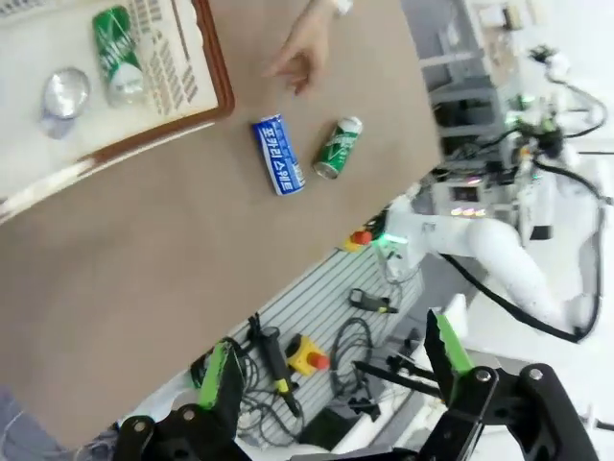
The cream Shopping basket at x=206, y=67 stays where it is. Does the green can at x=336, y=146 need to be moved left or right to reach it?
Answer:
left
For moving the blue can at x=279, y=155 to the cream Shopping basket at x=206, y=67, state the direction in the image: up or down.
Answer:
up
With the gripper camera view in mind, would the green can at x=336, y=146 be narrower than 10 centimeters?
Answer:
Yes
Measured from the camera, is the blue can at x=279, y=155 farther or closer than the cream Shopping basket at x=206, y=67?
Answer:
farther
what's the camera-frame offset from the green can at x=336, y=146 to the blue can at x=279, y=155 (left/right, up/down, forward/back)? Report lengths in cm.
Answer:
left: 10.0 / down: 3.9 / back: 9.1
